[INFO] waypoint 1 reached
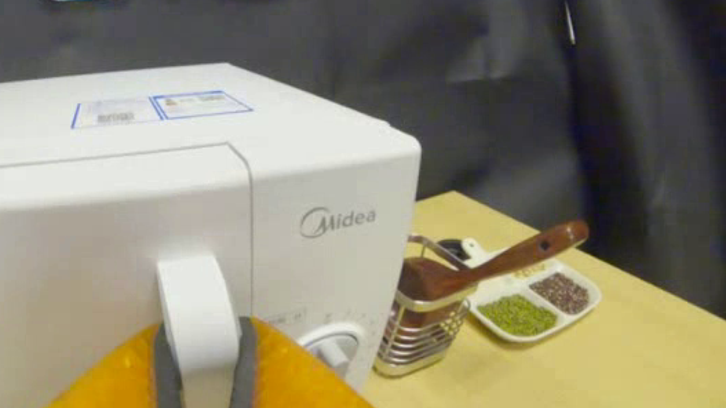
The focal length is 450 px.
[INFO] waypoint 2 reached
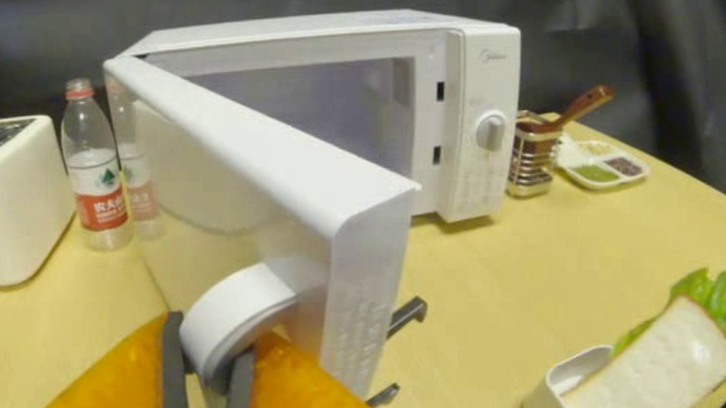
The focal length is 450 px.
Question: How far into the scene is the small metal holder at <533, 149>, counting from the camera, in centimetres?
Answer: 61.6 centimeters

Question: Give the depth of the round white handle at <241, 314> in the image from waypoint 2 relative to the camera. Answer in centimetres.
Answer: 12.3 centimeters

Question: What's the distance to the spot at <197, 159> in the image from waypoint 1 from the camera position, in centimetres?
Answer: 13.4 centimeters

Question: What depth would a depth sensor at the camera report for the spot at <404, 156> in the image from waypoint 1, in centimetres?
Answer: 16.9 centimeters

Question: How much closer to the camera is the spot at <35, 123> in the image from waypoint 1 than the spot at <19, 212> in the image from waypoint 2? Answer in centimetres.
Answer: 24.5 centimeters

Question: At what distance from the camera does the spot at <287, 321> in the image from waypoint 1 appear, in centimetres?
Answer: 17.9 centimeters

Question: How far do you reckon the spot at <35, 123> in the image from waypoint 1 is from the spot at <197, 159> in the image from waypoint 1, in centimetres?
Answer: 9.2 centimeters

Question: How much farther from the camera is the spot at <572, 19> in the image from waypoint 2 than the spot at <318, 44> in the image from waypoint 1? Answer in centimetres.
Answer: 39.8 centimeters

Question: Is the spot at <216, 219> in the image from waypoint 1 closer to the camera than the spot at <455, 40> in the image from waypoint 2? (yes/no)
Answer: Yes

